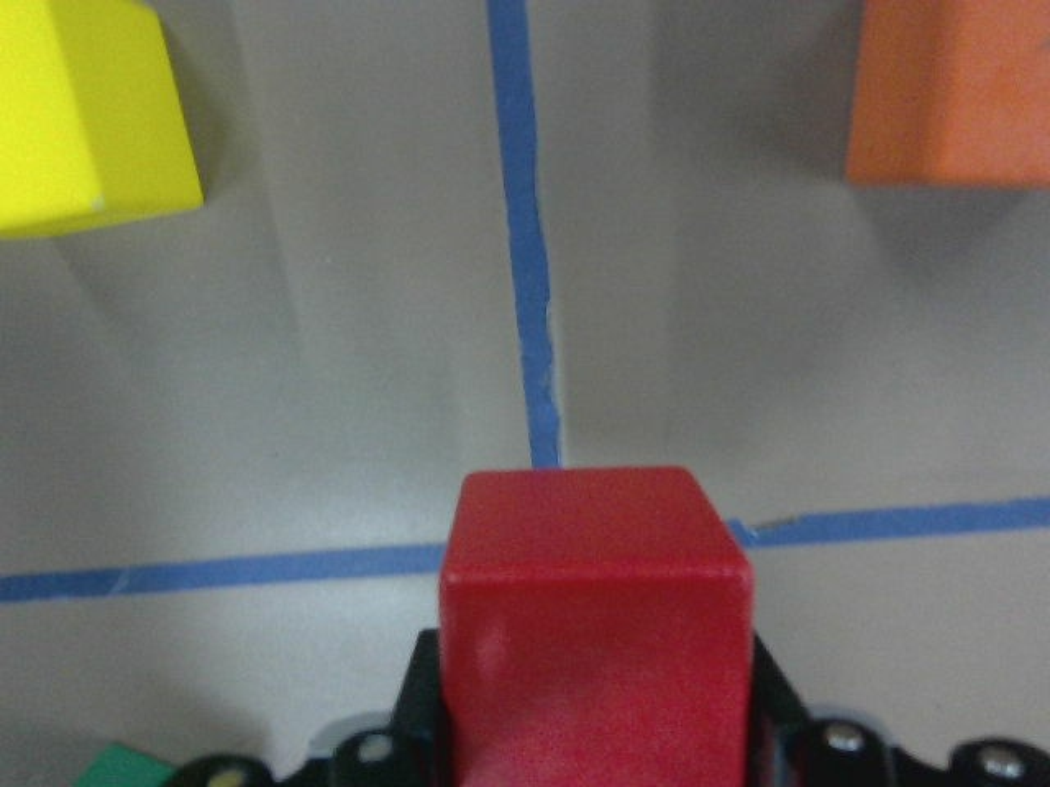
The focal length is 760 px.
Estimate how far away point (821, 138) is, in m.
0.194
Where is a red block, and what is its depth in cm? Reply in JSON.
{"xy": [596, 586], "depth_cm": 12.1}
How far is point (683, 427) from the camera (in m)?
0.216
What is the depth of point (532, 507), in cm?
14.6
